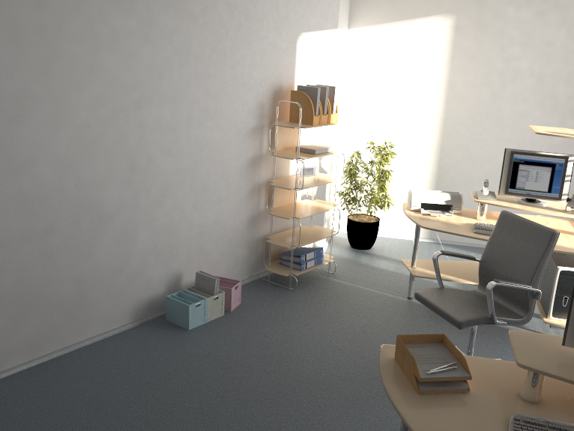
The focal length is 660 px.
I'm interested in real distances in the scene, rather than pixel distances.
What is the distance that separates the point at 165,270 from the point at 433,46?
11.8 ft

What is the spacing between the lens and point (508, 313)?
163 inches

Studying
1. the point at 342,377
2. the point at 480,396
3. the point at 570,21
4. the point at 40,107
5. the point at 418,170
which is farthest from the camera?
the point at 418,170

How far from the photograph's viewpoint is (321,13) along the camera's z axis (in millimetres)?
5783

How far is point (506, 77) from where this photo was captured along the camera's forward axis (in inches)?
260

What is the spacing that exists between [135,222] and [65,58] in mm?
1219

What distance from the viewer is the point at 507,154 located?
5244 millimetres

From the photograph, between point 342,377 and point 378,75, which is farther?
point 378,75

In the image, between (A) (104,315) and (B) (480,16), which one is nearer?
(A) (104,315)

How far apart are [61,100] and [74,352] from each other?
1.64m

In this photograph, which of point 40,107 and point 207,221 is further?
point 207,221

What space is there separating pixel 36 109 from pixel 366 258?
11.8 feet

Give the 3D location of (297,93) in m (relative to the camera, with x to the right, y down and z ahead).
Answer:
(0.09, -0.99, 5.43)

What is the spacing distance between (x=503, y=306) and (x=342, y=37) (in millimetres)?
3235

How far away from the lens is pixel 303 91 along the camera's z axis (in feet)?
17.9

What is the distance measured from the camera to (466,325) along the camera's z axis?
3917mm

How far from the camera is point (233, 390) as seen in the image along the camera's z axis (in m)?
4.02

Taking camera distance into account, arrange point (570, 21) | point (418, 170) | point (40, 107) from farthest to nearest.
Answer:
point (418, 170)
point (570, 21)
point (40, 107)

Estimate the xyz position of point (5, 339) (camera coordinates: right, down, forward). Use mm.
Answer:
(-1710, 756, 4012)

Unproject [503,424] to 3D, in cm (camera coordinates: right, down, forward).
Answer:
(83, 80, 252)

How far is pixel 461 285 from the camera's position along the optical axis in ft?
19.5

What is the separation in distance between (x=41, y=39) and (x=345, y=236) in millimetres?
4132

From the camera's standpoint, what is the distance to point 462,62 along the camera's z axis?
21.8ft
